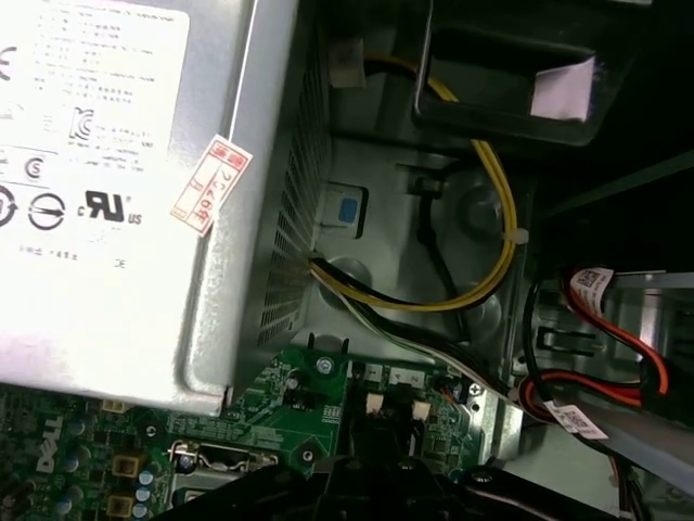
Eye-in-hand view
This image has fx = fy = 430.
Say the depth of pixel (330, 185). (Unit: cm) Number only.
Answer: 22.1
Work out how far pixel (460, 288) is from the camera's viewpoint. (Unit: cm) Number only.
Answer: 22.0
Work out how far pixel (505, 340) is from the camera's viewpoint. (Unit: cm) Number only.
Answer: 21.7
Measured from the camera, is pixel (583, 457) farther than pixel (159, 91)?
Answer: Yes.
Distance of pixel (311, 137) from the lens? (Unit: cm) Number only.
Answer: 12.2
